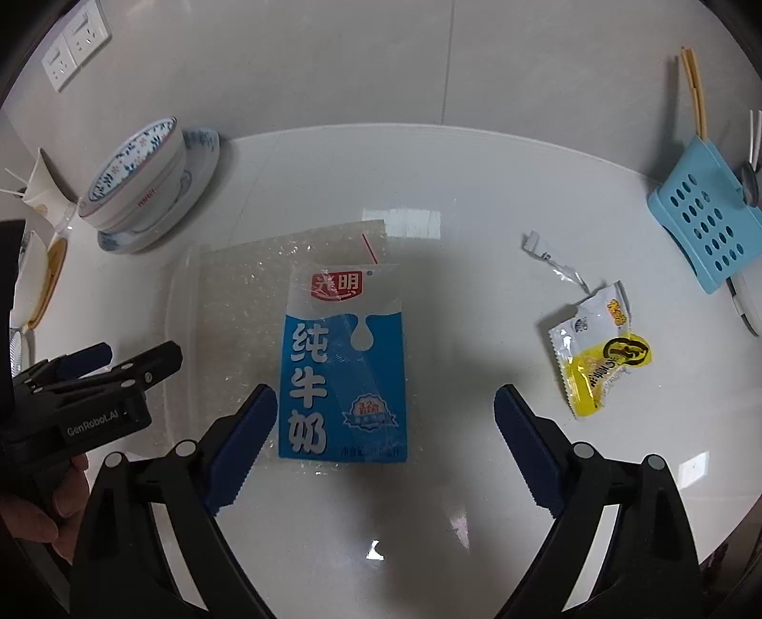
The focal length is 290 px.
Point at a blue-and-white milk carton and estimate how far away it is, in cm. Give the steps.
Position in the image: (345, 362)
Edge pixels: (281, 362), (405, 362)
Apparent size = 405 − 281 = 124 px
Real size ≈ 6.3 cm
Distance = focal length × real size / apparent size = 290 × 6.3 / 124 = 14.7 cm
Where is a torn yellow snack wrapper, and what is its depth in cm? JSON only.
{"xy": [600, 353], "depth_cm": 17.8}
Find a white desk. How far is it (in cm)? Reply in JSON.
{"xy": [476, 200], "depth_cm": 24.1}
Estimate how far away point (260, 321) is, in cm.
20.2
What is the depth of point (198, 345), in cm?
19.6
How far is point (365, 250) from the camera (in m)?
0.223
